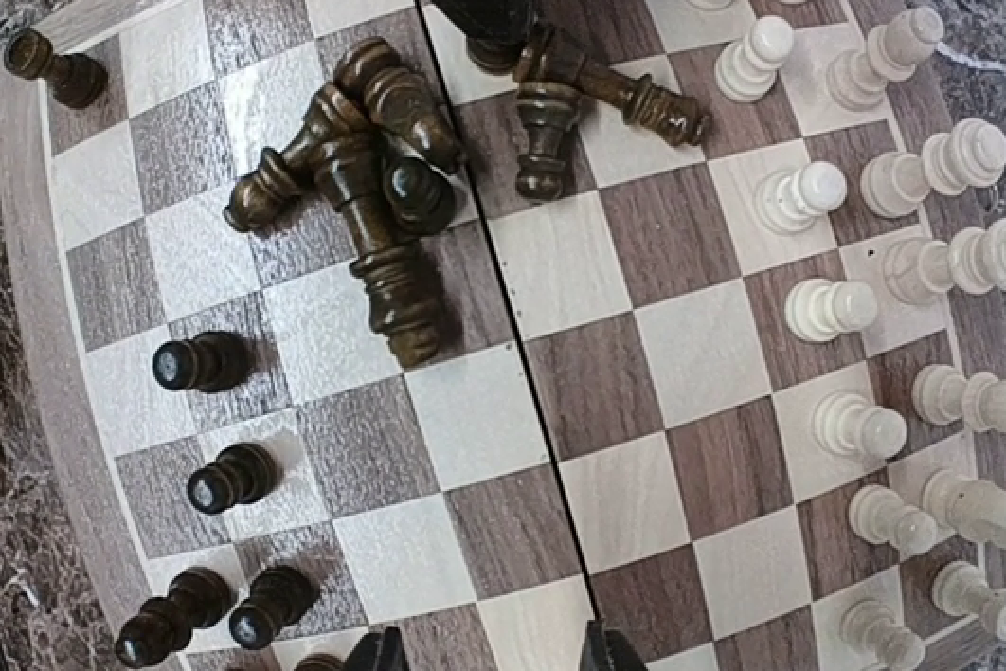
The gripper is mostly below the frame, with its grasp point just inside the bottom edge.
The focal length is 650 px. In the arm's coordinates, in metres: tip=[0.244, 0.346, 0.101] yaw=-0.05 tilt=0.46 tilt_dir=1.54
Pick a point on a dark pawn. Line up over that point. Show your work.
Dark pawn: pixel (197, 599)
Spot straight below the gripper: (495, 545)
Offset right in the image ~ -0.076 m
Offset up in the image ~ -0.016 m
Image right, in the arm's axes = (cos(yaw), sin(yaw)) = (cos(-0.05), sin(-0.05)) = (0.999, -0.050)
Image up, in the arm's axes = (-sin(yaw), cos(yaw)) = (0.050, 0.999)
Move = offset right * image right + offset up * image up = -0.076 * (0.999, -0.050) + (-0.016) * (0.050, 0.999) = (-0.077, -0.012) m
New position = tip + move = (0.244, 0.346) + (-0.077, -0.012) = (0.167, 0.334) m
Length of the move = sqrt((-0.077)**2 + (-0.012)**2) = 0.078 m
Lined up before moving (within 0.02 m)? 0.078 >= 0.02, so no
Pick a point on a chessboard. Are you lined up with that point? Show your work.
Chessboard: pixel (603, 453)
Spot straight below the gripper: (495, 545)
Offset right in the image ~ 0.027 m
Offset up in the image ~ 0.023 m
Image right, in the arm's axes = (cos(yaw), sin(yaw)) = (cos(-0.05), sin(-0.05)) = (0.999, -0.050)
Image up, in the arm's axes = (-sin(yaw), cos(yaw)) = (0.050, 0.999)
Move = offset right * image right + offset up * image up = 0.027 * (0.999, -0.050) + 0.023 * (0.050, 0.999) = (0.028, 0.022) m
New position = tip + move = (0.244, 0.346) + (0.028, 0.022) = (0.272, 0.368) m
Length of the move = sqrt(0.028**2 + 0.022**2) = 0.036 m
Lined up (within 0.02 m)? 0.036 >= 0.02, so no
